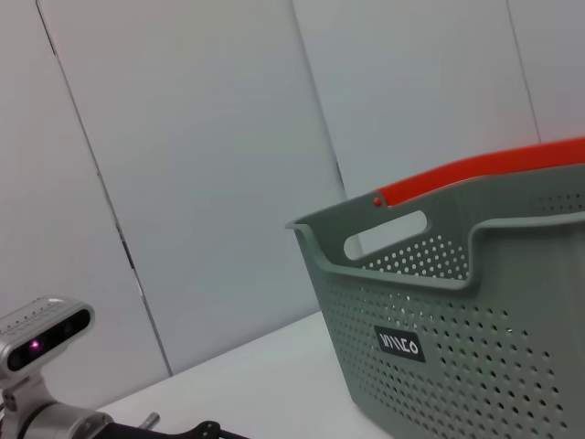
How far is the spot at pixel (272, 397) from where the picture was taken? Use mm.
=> 649mm
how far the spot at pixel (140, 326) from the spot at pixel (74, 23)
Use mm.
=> 451mm
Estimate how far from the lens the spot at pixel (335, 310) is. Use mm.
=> 500mm
